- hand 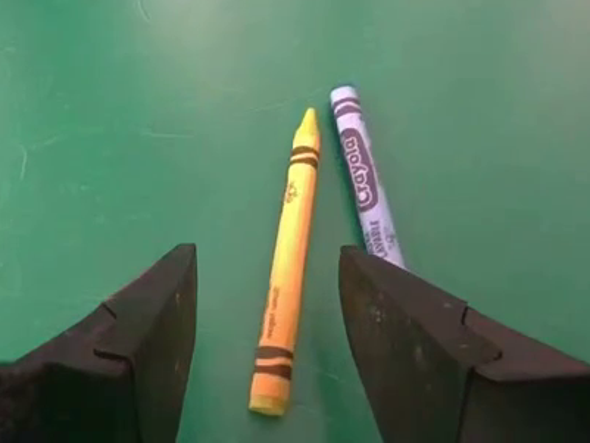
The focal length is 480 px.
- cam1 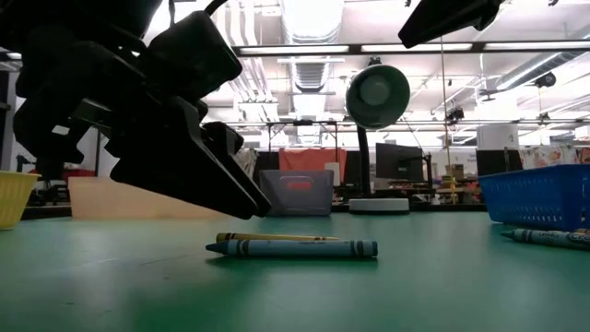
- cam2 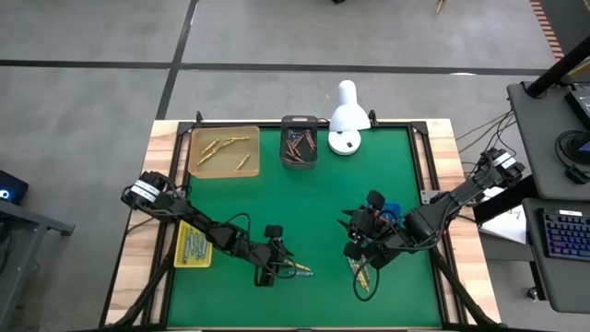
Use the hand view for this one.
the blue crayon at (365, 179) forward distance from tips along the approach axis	33mm.
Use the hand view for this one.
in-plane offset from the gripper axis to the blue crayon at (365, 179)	Right by 30mm / up by 10mm.
